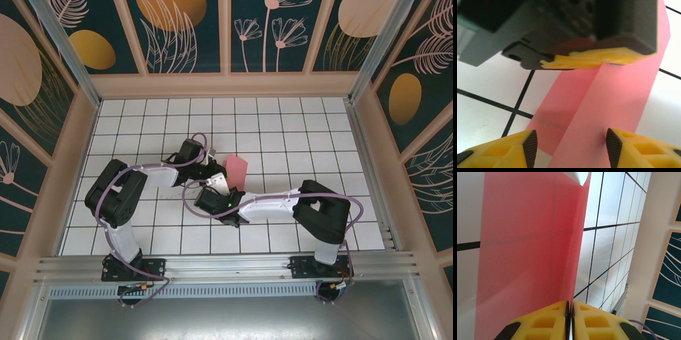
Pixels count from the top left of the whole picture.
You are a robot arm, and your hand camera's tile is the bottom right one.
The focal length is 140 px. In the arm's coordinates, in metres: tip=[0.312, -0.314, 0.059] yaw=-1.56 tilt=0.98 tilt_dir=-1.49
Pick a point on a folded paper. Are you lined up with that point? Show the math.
Folded paper: pixel (527, 242)
Where the gripper would land if lowered straight down: (523, 284)
Offset right in the image ~ 0.009 m
Offset up in the image ~ 0.035 m
Image right, in the arm's axes = (cos(yaw), sin(yaw)) = (cos(-1.56), sin(-1.56)) = (0.011, -1.000)
Image up, in the arm's axes = (-sin(yaw), cos(yaw)) = (1.000, 0.011)
Move = offset right * image right + offset up * image up = 0.009 * (0.011, -1.000) + 0.035 * (1.000, 0.011) = (0.035, -0.009) m
Target = tip + move = (0.312, -0.314) + (0.035, -0.009) = (0.347, -0.323) m
Length of the move = sqrt(0.035**2 + (-0.009)**2) = 0.036 m
Lined up (within 0.02 m)? 0.036 >= 0.02, so no
